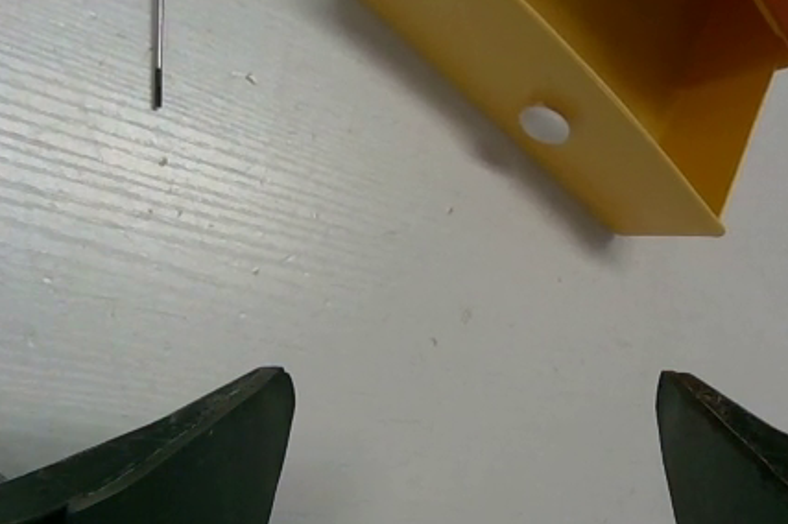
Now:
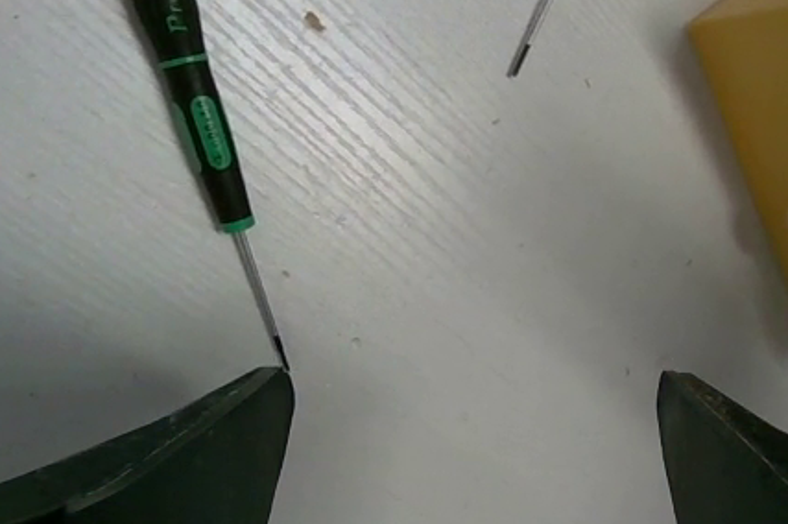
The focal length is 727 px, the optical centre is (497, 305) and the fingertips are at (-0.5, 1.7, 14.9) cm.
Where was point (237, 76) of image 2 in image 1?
out of view
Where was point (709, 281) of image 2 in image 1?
[483, 218]
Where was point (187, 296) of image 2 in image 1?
out of view
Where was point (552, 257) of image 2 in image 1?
[298, 269]
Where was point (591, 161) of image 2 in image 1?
[294, 156]
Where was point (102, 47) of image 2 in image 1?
out of view
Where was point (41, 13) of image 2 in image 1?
out of view
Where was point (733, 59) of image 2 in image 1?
out of view
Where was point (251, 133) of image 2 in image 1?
out of view
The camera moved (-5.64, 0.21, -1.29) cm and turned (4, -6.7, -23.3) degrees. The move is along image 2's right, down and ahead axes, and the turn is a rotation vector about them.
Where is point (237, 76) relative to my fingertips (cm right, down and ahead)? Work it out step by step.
Match in image 1: out of view, so can't triangulate
Estimated depth ≈ 21.6 cm
Right of the camera = (x - centre x) × depth / focal length = (237 - 497) × 21.6 / 727 = -7.7 cm
Down from the camera = (y - centre y) × depth / focal length = (76 - 305) × 21.6 / 727 = -6.8 cm
From the fingertips = (right, down, depth) - fingertips = (-7.7, -6.8, 21.6) - (-0.5, 1.7, 14.9) = (-7.2, -8.5, 6.7) cm
Is that point where the fingertips would close? no
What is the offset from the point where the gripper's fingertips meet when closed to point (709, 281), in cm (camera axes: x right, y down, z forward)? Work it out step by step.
Match in image 1: (483, 218)
Lens distortion: small
Corrected for the turn = (483, 218) rotated by (-4, 6.7, 23.3) degrees = (591, 286)
Shift in x = 591 - 709 = -118 px
Pixels from centre = 591 - 497 = 94 px
Depth = (focal length × move right - pixels from centre × move ahead) / shift = (727 × (-5.64) - 94 × (-1.29)) / (-118) = (-4100.28 - (-121.26)) / (-118) = -3979.02 / (-118) = 33.7 cm
Right of the camera = (x - centre x) × depth / focal length = (709 - 497) × 33.7 / 727 = 9.8 cm
Down from the camera = (y - centre y) × depth / focal length = (281 - 305) × 33.7 / 727 = -1.1 cm
From the fingertips = (right, down, depth) - fingertips = (9.8, -1.1, 33.7) - (-0.5, 1.7, 14.9) = (10.3, -2.8, 18.8) cm
Is that point where the fingertips would close? no
